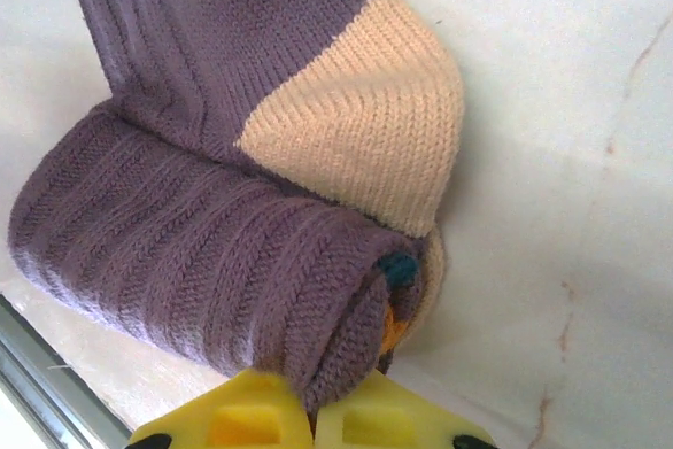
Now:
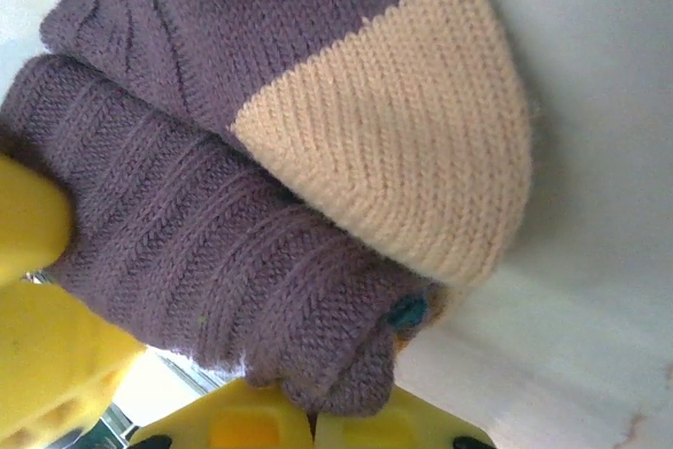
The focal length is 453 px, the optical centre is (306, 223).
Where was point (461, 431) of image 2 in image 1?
on the gripper
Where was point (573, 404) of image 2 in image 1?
[494, 402]
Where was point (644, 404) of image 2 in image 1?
[548, 384]
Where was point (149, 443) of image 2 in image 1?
on the gripper
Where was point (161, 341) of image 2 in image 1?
on the gripper
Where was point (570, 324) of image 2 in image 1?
[488, 308]
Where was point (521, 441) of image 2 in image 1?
out of view
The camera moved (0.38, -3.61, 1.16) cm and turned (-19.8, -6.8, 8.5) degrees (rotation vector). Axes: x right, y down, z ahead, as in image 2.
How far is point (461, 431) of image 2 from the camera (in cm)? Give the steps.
In image 1: it moves with the camera, so can't triangulate
Depth by eye: about 6.5 cm
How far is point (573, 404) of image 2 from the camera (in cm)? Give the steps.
In image 1: (494, 402)
Lens distortion: small
Without the rotation = (494, 402) rotated by (19.8, 6.8, -8.5) degrees = (560, 210)
Disparity in y = 210 - 404 = -194 px
Pixels from centre = 210 - 223 = -13 px
Depth = (focal length * move down - pixels from centre * move ahead) / disparity = (453 * (-3.61) - (-13) * 1.16) / (-194) = (-1635.33 - (-15.08)) / (-194) = -1620.25 / (-194) = 8.4 cm
